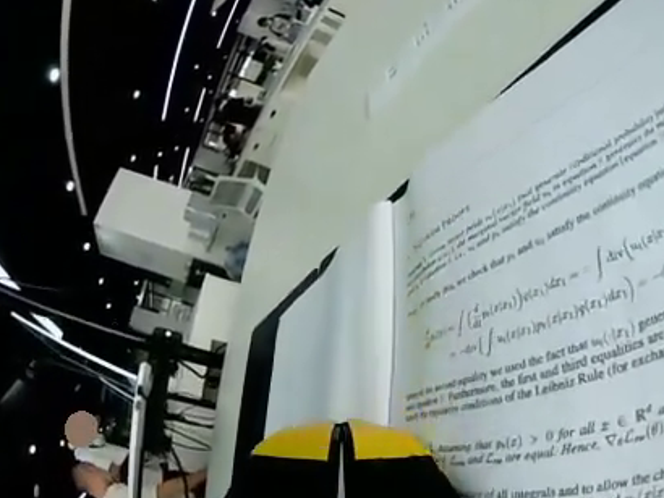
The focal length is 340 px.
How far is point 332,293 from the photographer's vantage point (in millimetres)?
212

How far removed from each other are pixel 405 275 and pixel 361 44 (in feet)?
1.371

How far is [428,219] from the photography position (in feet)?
0.448

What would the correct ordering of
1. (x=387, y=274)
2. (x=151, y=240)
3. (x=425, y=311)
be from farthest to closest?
(x=151, y=240) > (x=387, y=274) > (x=425, y=311)

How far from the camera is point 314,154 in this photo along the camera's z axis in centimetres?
42.4

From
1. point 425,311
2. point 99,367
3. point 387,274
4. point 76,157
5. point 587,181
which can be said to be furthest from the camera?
point 76,157

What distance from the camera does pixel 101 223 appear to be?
3.738 metres

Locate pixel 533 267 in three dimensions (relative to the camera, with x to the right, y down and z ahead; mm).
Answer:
(54, 4, 80)

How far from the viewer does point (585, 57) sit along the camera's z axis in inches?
3.06

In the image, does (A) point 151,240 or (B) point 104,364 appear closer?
(B) point 104,364

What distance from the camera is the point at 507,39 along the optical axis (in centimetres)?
13.4

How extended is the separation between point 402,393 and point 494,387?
42mm

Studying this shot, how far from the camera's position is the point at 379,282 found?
15.1 centimetres

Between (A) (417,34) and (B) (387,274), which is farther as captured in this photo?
(A) (417,34)

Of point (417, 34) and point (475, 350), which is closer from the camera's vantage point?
point (475, 350)

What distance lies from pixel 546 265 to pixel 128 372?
0.532 m

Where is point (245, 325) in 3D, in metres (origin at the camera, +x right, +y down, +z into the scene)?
(-0.125, 0.109, 0.471)

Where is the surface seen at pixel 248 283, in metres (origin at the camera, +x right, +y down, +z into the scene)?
(-0.138, 0.057, 0.553)

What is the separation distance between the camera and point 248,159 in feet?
9.346

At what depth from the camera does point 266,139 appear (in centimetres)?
252.5

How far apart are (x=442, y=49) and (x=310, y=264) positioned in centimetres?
20.0

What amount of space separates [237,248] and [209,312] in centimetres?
216.0

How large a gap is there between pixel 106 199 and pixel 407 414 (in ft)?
16.388
